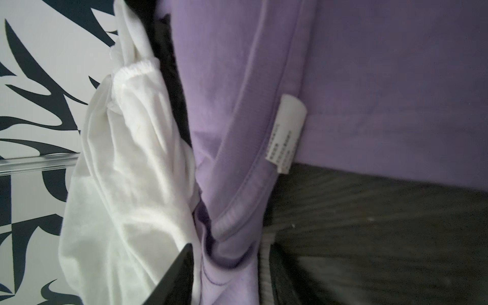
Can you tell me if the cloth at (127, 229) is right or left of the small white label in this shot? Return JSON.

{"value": "left"}

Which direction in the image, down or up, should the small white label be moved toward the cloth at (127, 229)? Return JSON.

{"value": "down"}

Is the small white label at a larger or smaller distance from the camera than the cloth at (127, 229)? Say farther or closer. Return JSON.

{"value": "closer"}

